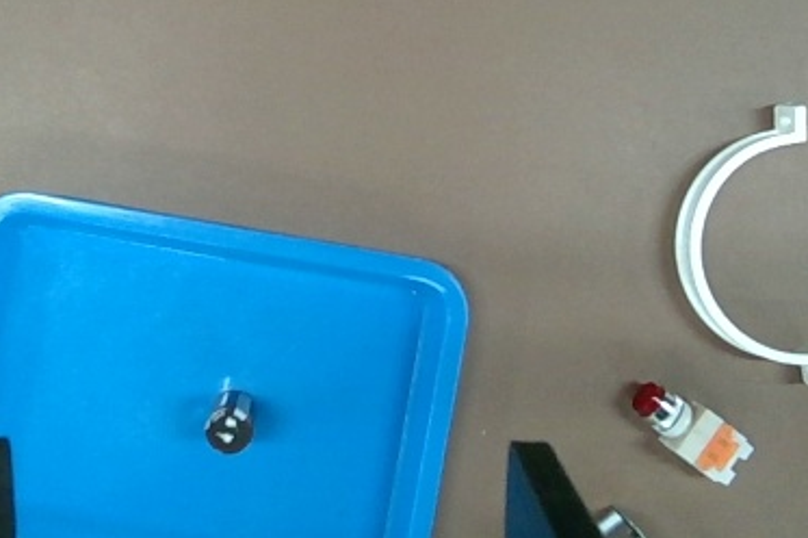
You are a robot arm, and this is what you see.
How deep is the blue tray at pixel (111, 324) relative to the fingertips, in the gripper's pointing direction? Tell me briefly. Around 40.6 centimeters forward.
what's the side-to-side gap from the fingers to the blue tray
Tell me briefly. Something like 12.8 centimeters to the left.
